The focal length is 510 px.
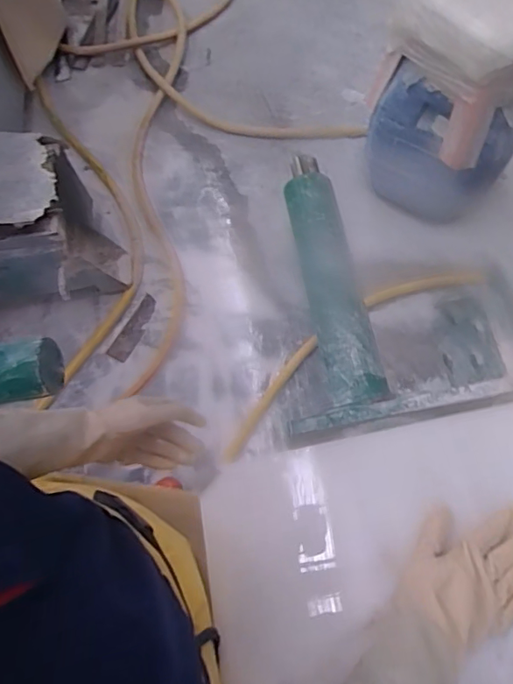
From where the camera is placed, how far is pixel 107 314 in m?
1.46

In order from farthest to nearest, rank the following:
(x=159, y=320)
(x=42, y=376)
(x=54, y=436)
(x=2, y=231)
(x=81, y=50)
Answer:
(x=81, y=50)
(x=159, y=320)
(x=2, y=231)
(x=42, y=376)
(x=54, y=436)

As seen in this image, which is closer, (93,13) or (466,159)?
(466,159)

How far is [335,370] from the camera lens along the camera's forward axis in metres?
0.74

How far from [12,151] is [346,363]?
3.127 ft

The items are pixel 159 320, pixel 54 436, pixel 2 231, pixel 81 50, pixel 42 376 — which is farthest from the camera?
pixel 81 50

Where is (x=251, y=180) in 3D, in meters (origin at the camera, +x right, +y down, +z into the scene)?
(-0.013, -0.525, 1.610)

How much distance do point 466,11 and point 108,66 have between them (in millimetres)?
1238

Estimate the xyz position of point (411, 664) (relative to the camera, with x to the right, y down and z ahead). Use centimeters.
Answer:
(14.8, 30.2, 49.0)

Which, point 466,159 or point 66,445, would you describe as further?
point 466,159

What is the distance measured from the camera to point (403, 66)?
1.13 metres

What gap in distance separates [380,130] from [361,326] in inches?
30.58

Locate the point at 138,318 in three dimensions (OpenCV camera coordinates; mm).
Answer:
(-326, -71, 1456)

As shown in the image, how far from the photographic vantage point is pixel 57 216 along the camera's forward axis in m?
1.19

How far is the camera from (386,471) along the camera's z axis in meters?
0.59

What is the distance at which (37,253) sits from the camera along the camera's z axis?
123.6 centimetres

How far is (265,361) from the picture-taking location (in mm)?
1413

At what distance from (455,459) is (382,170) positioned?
1081 millimetres

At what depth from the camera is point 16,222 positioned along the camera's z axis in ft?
3.75

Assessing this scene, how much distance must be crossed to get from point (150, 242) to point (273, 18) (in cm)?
100.9

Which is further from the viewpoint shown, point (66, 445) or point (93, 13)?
point (93, 13)

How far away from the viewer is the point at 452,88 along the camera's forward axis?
1.06 metres

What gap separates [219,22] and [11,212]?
1.19 meters
